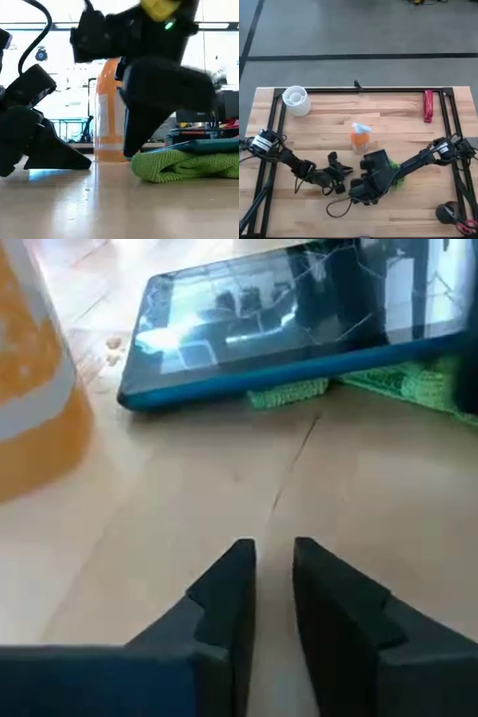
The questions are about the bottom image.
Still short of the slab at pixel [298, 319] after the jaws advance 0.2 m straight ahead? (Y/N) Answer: N
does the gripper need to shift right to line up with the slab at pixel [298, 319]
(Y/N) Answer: Y
